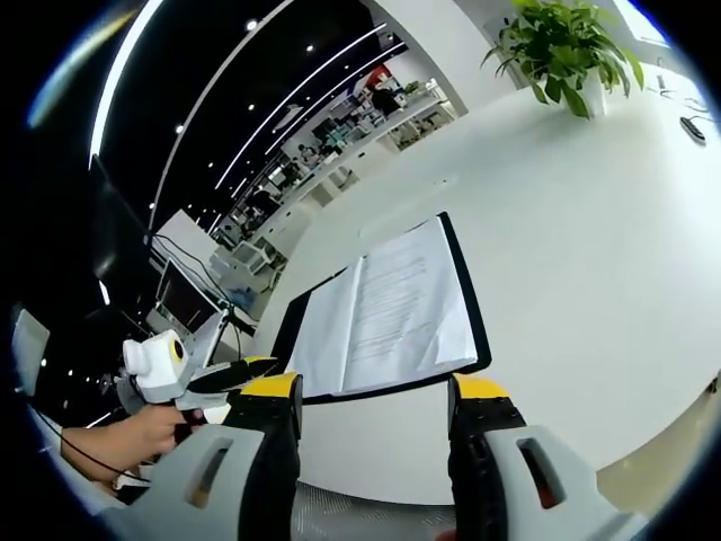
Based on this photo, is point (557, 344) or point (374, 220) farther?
point (374, 220)

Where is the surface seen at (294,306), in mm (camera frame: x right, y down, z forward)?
(-208, 83, 626)

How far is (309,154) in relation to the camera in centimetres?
519.9

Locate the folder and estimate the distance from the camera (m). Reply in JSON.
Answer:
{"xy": [389, 310], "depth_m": 0.351}

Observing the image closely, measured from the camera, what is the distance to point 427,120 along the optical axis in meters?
3.467

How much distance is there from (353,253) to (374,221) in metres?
0.117

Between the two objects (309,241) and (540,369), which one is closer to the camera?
(540,369)

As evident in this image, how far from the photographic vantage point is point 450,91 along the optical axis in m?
2.063

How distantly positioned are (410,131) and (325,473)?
4850 mm

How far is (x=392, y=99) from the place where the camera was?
3625 mm

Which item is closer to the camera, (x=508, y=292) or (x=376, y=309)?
(x=508, y=292)

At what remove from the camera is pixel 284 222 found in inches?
108.06

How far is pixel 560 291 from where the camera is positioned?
19.4cm

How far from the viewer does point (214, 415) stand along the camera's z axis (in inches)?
7.02

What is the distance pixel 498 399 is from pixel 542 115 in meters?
0.762

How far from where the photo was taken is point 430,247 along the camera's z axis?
1.275ft

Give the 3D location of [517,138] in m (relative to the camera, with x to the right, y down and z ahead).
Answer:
(0.372, -0.347, 0.440)

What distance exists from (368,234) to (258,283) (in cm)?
341.9
